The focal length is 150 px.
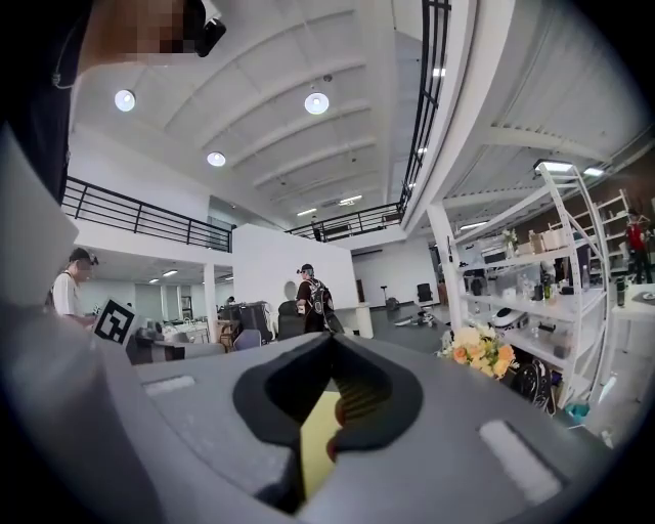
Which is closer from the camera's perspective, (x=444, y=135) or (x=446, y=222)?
(x=444, y=135)

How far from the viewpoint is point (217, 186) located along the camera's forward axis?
15.230 feet

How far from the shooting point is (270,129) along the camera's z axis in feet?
13.20

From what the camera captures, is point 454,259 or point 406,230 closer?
point 454,259

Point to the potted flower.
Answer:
(476, 348)

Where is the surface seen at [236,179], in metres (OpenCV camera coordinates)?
(-3.898, -3.265, 5.452)

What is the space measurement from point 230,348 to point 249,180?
21.030 ft

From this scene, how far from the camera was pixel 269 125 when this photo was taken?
3873 mm

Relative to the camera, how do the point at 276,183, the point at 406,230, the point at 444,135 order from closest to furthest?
the point at 444,135 → the point at 406,230 → the point at 276,183

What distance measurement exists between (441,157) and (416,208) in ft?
5.51

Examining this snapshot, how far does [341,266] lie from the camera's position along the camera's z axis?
367.0cm

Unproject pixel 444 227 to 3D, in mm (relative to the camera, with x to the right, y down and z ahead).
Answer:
(1985, -532, 2323)

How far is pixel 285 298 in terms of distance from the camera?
153.55 inches

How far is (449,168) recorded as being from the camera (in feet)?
4.87

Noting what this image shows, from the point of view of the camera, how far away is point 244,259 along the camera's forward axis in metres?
4.41

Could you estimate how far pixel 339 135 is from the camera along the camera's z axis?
15.418 ft

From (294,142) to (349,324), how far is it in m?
6.06

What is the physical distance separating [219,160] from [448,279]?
20.154 feet
